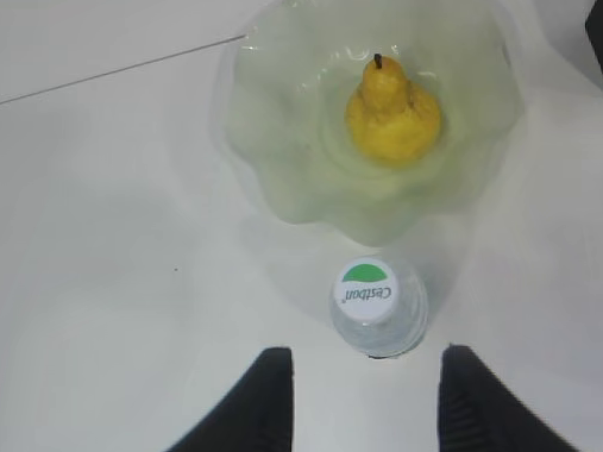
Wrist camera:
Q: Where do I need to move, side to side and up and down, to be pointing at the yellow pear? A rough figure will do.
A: Right: 1 inch, up: 0 inches.
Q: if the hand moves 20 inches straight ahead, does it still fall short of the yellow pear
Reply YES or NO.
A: NO.
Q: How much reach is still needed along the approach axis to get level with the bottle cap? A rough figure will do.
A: 6 inches.
